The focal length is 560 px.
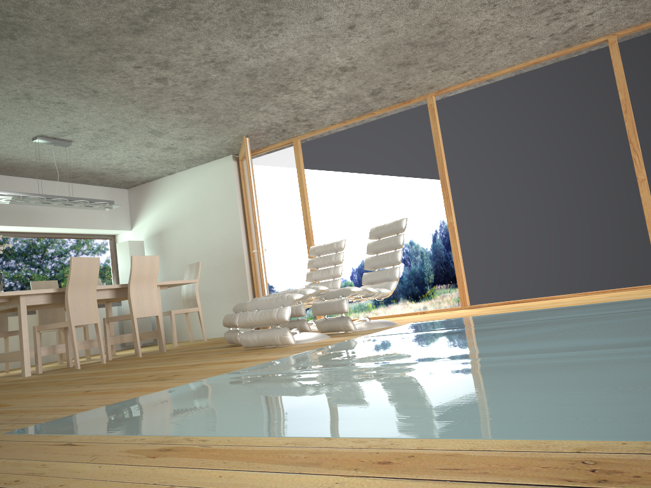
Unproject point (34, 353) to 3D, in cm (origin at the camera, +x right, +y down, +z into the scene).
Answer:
(-268, 117, 520)

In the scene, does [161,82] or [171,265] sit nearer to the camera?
[161,82]

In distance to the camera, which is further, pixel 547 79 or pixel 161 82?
pixel 547 79

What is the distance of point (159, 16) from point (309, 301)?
3.17m

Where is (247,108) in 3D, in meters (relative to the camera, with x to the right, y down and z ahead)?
(-0.84, -1.28, 6.06)

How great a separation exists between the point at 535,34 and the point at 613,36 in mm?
863

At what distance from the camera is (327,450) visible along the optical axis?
1171 mm

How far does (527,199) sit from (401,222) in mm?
1483

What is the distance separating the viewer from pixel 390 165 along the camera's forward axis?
21.8ft

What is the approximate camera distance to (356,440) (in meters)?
1.22

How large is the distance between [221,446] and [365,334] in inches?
124

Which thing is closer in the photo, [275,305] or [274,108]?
[275,305]

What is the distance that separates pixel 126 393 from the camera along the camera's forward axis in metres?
2.67

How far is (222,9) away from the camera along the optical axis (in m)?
4.02

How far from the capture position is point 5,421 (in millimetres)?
2285

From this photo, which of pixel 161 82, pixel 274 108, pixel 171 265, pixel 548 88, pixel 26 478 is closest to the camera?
pixel 26 478

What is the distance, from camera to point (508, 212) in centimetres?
591

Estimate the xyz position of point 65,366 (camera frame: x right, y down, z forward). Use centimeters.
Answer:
(-271, 145, 586)

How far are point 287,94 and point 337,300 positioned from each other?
2289 mm

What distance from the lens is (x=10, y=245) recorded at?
5.45m

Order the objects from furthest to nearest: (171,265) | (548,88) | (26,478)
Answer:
1. (171,265)
2. (548,88)
3. (26,478)

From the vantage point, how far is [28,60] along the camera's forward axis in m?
4.38

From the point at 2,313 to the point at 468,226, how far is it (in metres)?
5.20
